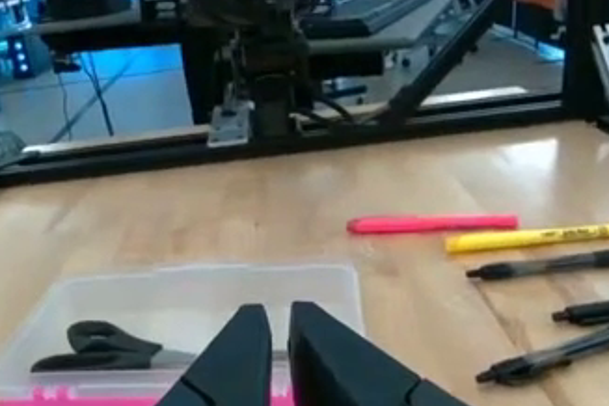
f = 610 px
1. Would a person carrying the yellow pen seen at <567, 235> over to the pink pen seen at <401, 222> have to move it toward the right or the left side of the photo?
left
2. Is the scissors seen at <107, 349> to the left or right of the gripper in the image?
left
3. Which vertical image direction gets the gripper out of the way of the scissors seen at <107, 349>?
up
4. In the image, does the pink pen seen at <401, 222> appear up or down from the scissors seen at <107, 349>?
up
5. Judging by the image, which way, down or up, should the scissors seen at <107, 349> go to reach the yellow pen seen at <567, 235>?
up
